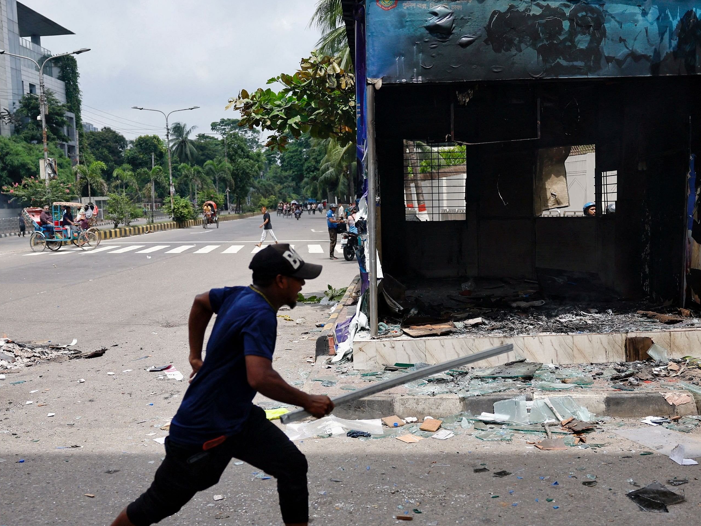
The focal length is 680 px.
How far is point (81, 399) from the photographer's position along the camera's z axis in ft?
18.7

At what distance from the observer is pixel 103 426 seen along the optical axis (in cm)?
494

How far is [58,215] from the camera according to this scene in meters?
30.0

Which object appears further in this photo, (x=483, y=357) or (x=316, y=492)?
(x=316, y=492)

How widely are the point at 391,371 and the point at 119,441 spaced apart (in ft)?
7.90

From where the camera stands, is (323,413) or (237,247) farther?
(237,247)

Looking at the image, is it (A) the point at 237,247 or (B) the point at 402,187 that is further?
(A) the point at 237,247

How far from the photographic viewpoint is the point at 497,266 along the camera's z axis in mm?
10769

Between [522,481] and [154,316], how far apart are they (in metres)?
6.92

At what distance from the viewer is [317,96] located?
9131 mm

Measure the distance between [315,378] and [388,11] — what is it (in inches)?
131

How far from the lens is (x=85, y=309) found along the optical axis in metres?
10.2

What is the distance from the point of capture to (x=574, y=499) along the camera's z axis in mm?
3530

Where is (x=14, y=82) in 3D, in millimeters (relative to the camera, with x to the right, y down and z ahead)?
(-33345, -17879, 67082)

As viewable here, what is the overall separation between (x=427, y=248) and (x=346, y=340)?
458cm

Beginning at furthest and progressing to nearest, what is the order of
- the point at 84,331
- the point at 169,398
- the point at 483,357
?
1. the point at 84,331
2. the point at 169,398
3. the point at 483,357

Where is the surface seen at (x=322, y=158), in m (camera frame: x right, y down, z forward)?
(-2.12, -7.75, 50.77)

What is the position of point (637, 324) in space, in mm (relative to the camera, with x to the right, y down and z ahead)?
(2779, 597, 6662)

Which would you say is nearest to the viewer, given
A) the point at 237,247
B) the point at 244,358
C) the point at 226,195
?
the point at 244,358

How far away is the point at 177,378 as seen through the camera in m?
6.26

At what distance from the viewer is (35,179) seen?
37.6m

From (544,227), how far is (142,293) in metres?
6.82

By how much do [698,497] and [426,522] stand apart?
4.69 feet
